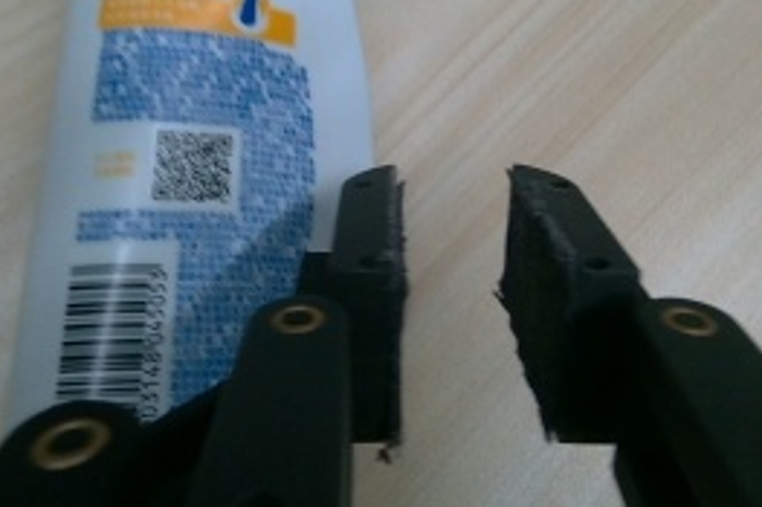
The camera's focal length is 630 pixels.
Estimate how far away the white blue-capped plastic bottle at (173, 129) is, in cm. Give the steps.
True size: about 5.7 cm
Endpoints: (55, 111), (373, 161)
Size in the image = sqrt((373 - 55)^2 + (161 - 111)^2) = 322 px
Depth = focal length * true size / size in the image = 630 * 5.7 / 322 = 11.2 cm
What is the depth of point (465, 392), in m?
0.136
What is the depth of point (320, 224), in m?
0.112
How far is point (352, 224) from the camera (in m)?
0.084
